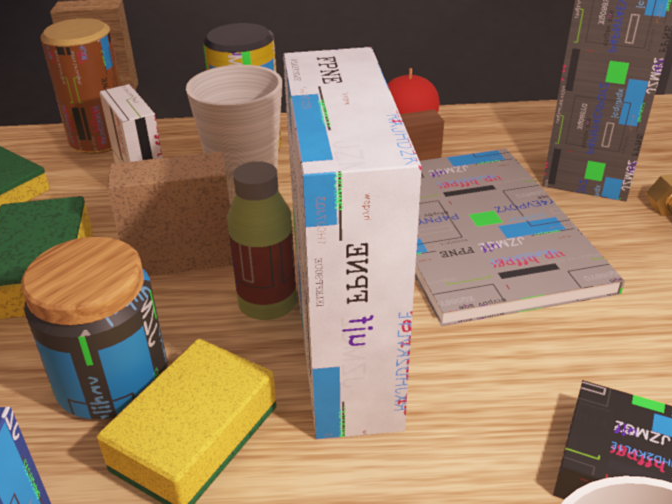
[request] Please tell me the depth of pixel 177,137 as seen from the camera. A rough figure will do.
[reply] ~78 centimeters
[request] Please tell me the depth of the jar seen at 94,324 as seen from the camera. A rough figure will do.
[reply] ~42 centimeters
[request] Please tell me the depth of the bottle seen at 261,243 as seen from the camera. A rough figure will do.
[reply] ~50 centimeters
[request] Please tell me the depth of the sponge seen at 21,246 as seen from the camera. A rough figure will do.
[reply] ~56 centimeters
